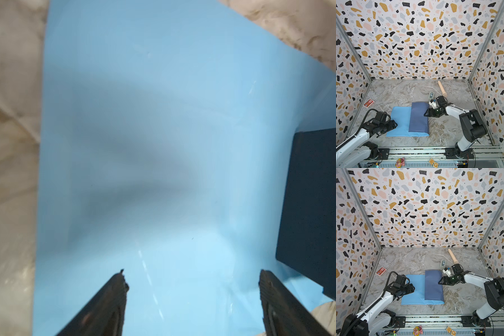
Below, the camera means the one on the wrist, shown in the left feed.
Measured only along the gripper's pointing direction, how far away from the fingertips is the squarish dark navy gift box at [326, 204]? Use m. around 0.073 m
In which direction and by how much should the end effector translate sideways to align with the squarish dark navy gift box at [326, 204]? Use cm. right: 11.7 cm
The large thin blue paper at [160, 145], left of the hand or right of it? left
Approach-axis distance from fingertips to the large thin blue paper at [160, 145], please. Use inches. around 2.8 in
